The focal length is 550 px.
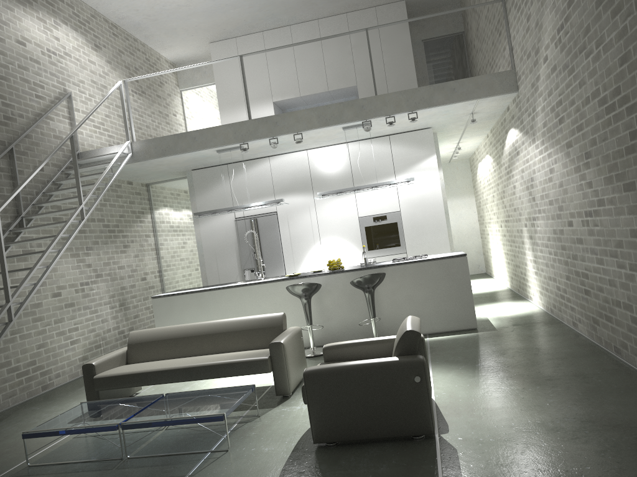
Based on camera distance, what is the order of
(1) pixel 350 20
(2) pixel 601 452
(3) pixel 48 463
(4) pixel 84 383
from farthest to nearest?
(1) pixel 350 20, (4) pixel 84 383, (3) pixel 48 463, (2) pixel 601 452

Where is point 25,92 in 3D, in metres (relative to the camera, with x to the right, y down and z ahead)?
(-3.99, -2.00, 7.53)

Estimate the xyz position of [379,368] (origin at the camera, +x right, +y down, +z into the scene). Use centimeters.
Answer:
(40, 86, 366)

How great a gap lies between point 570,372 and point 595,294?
1.01 metres

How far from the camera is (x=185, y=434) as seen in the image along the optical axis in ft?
14.7

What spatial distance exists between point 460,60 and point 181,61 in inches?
247

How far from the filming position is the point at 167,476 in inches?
144

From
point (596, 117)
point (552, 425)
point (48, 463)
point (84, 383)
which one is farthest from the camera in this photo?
point (84, 383)

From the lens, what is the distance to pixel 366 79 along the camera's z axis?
11270 millimetres

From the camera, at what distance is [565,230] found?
600 centimetres

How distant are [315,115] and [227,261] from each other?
3.22 metres

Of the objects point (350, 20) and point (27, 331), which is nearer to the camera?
point (27, 331)

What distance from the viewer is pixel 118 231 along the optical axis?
30.6 feet

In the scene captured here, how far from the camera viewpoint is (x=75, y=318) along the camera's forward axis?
787 centimetres

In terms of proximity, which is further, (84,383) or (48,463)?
(84,383)

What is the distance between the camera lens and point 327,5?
10.9 m

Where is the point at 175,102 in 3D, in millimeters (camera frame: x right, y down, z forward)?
(-3244, -3075, 12482)

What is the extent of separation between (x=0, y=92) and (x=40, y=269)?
233 cm

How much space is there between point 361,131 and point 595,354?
476cm

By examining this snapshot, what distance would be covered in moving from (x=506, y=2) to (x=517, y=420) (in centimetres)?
569

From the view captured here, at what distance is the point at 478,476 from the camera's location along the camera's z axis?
9.86 feet

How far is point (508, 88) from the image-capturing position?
7.32 meters

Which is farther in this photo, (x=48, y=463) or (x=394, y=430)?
(x=48, y=463)
